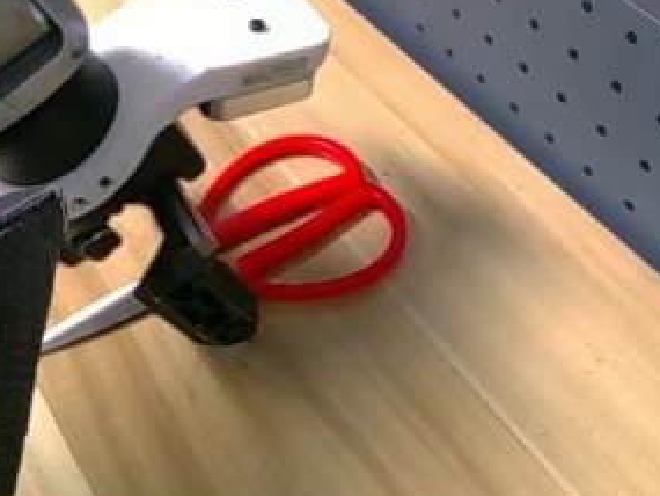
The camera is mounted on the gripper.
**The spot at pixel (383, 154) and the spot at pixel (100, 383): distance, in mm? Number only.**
171

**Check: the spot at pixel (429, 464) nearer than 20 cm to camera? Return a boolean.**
false

